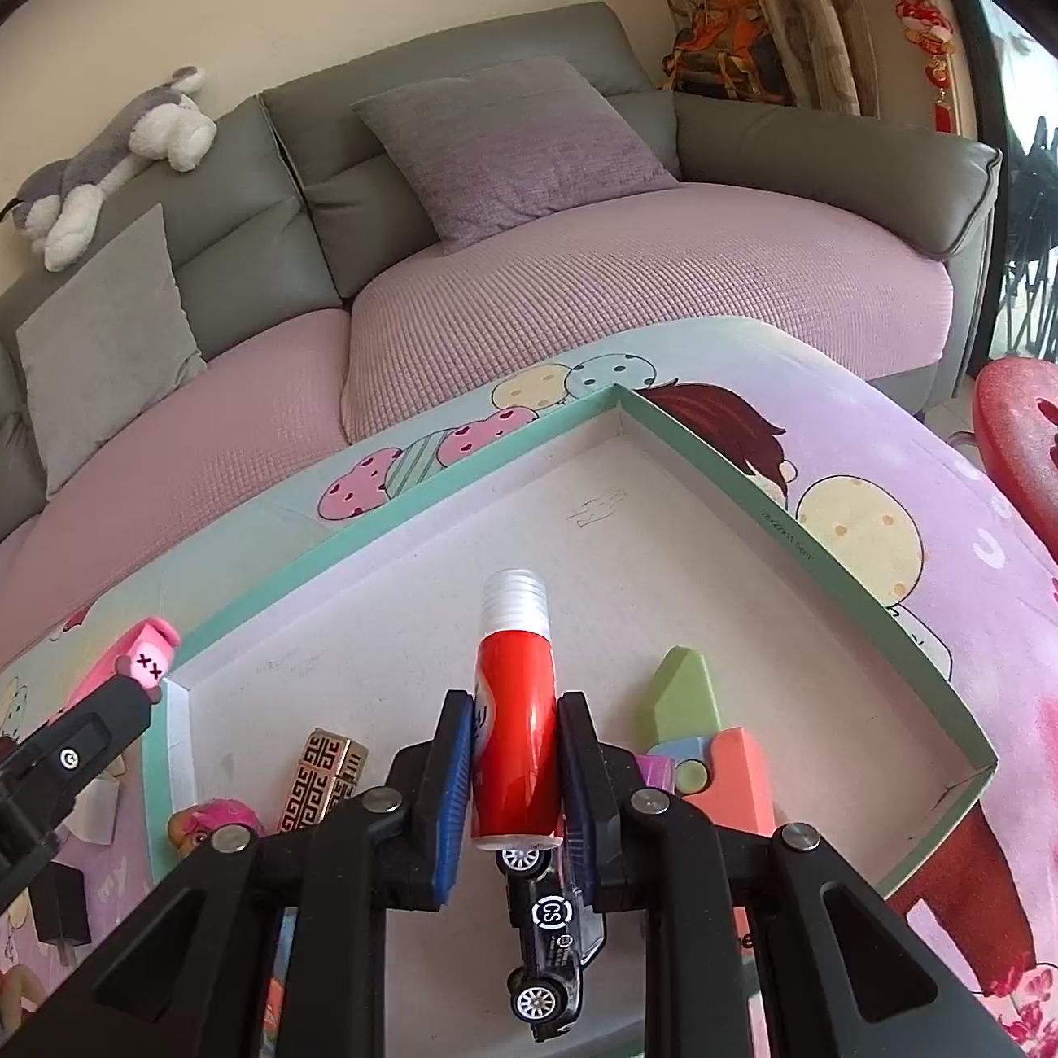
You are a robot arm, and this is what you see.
> If the picture loses rows of pixels from its top, does the black toy car at (553, 937) outlast the red tube at (514, 710)?
yes
> Were the photo printed and hung upside down on a wall, which of the black toy car at (553, 937) or the red tube at (514, 710) would be seen nearer the floor?
the red tube
